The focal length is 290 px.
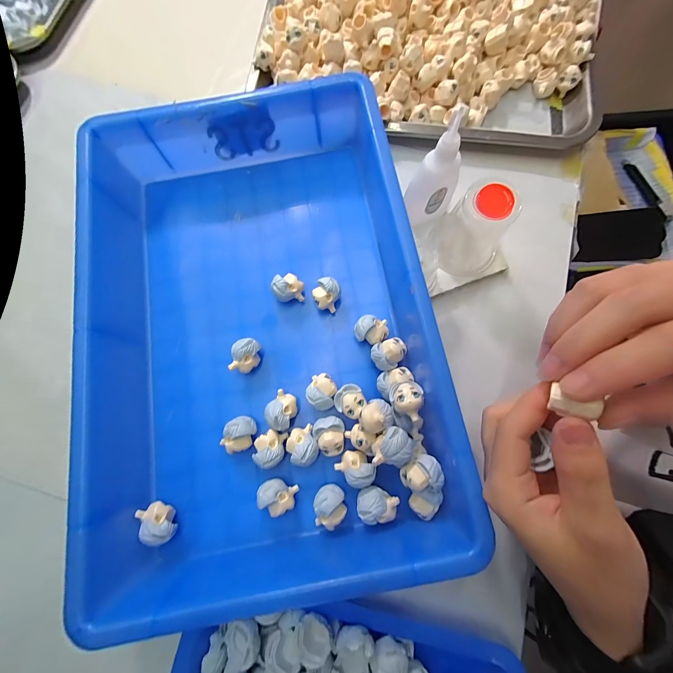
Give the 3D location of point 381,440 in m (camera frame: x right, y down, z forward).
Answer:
(0.031, 0.072, 0.201)

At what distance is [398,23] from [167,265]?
0.33 metres

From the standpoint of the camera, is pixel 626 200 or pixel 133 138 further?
pixel 626 200

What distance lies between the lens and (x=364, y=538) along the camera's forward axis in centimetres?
20.8

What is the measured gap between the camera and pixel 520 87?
1.002 ft

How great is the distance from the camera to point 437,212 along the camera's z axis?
26.2cm

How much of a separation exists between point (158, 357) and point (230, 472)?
0.12 m

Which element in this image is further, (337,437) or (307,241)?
(307,241)

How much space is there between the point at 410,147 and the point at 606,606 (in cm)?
36.5

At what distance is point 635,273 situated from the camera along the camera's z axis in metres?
0.14

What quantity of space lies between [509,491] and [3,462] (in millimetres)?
387

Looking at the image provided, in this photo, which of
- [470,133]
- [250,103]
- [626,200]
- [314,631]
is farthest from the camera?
[626,200]

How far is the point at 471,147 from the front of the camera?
297 mm

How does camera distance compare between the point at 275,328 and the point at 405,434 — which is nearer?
the point at 405,434

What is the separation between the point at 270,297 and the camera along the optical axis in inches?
10.41

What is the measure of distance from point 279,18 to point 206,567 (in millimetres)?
506

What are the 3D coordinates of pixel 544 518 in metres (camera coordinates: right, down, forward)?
(0.105, 0.092, 0.147)

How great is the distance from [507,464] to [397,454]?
6.5 centimetres

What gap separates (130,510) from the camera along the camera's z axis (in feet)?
0.68

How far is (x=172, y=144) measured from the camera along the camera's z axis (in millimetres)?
266

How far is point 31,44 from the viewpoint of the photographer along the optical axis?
0.33 meters

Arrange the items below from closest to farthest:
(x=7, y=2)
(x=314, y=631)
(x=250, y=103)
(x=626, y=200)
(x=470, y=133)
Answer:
(x=314, y=631) → (x=250, y=103) → (x=470, y=133) → (x=7, y=2) → (x=626, y=200)

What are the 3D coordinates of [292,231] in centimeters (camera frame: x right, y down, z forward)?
(-4.1, -9.8, 27.4)
